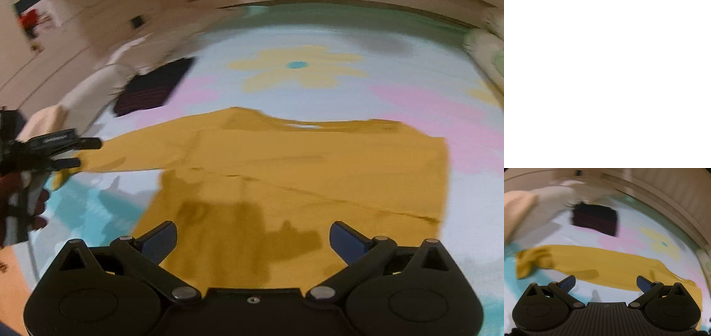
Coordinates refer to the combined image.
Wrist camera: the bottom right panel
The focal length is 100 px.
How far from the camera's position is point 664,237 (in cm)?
55.8

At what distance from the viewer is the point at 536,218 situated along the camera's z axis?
9.55 inches

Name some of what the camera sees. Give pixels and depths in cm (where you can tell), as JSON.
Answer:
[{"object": "pale flower-print bed sheet", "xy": [633, 228], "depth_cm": 45.9}, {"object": "cream pillows", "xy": [519, 210]}, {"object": "mustard-yellow knit sweater", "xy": [607, 266], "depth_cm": 25.3}]

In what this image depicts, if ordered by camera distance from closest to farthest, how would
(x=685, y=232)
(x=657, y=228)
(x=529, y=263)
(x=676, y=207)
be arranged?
(x=529, y=263) < (x=657, y=228) < (x=676, y=207) < (x=685, y=232)

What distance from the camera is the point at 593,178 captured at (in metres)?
0.718

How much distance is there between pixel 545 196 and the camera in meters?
0.253

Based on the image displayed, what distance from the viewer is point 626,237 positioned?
387 mm

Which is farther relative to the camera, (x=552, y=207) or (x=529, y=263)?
(x=552, y=207)

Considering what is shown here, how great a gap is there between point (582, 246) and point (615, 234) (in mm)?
145

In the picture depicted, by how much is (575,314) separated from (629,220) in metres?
0.531

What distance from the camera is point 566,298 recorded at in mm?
66

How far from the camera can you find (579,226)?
33.6 cm

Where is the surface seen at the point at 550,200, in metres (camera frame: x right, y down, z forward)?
(-0.214, -0.205, 0.277)

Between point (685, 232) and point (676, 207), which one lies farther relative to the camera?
point (685, 232)

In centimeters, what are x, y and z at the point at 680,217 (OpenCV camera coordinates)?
(86.1, -42.8, 80.7)

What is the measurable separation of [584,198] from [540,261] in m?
0.431

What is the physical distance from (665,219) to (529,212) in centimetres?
113.9

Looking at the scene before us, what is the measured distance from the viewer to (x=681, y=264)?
1.358ft
